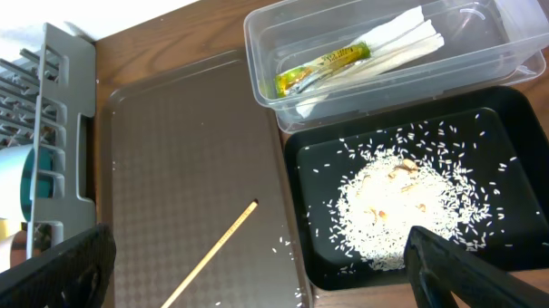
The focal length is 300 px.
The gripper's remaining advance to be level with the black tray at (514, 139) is 23.8 cm.
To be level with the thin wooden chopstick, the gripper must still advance 25.6 cm.
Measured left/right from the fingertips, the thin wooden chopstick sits 0.7 cm left.
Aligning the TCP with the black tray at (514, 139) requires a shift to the right.
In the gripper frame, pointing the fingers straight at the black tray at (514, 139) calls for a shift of 29.5 cm right and 6.4 cm down.
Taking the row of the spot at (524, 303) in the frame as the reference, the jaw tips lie above it.
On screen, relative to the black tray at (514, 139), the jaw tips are lower.
